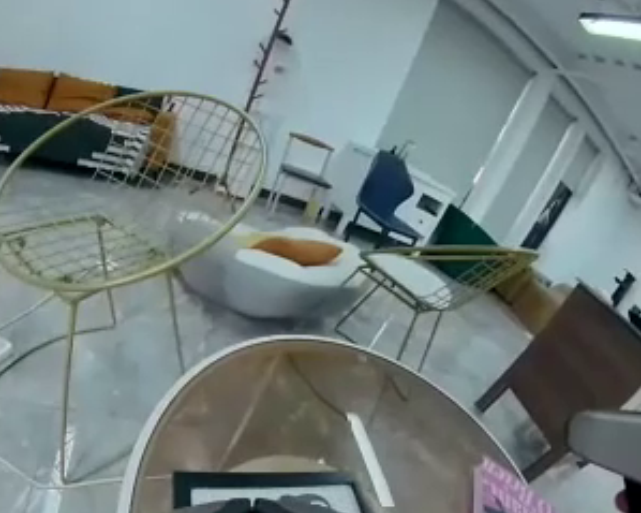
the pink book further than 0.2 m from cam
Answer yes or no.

yes

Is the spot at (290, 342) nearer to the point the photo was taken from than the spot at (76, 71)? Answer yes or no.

yes

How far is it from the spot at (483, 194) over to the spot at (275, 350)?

4.00 m

